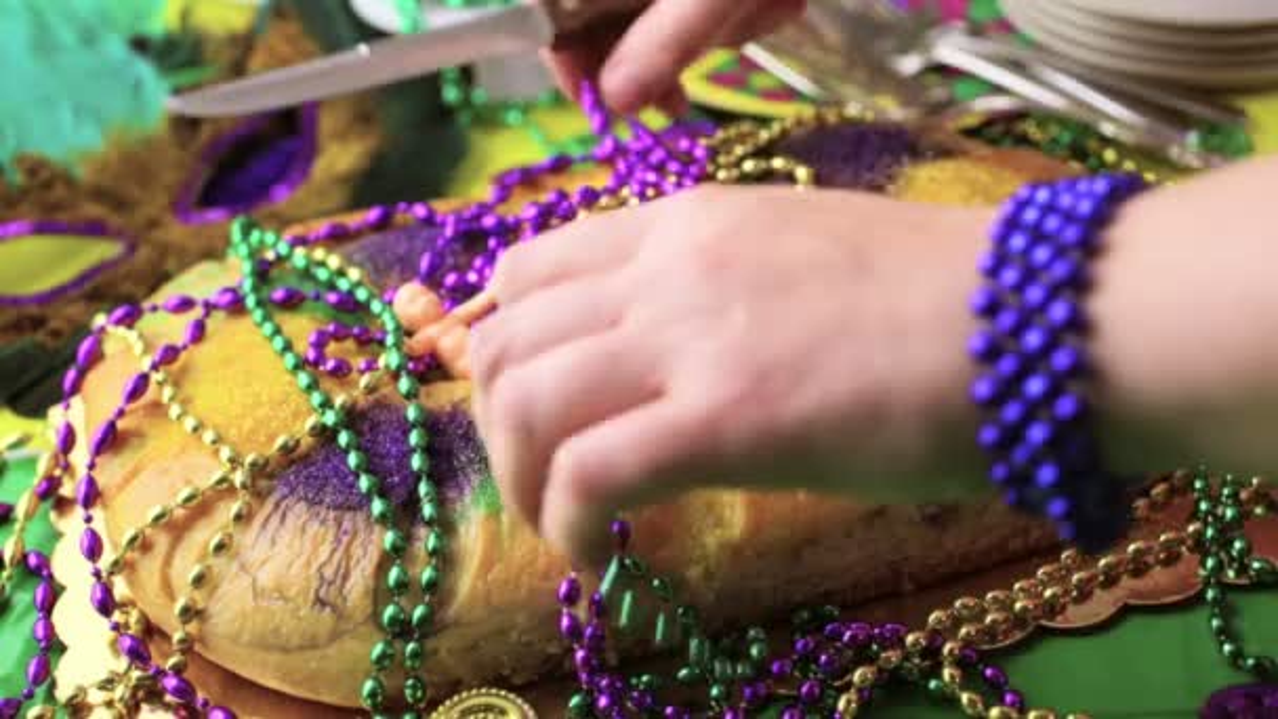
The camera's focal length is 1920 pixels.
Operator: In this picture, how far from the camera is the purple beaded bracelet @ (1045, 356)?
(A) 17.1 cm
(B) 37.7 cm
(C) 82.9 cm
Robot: (B)
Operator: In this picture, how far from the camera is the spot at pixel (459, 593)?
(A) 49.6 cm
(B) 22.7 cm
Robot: (A)
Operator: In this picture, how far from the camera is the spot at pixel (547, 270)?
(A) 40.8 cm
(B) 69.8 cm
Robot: (A)
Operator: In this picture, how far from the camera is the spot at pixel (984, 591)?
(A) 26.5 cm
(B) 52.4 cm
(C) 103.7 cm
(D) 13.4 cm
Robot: (B)
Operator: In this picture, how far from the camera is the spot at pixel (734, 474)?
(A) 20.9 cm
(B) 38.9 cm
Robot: (B)
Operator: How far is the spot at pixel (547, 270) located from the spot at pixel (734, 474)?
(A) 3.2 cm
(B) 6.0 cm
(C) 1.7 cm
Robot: (B)
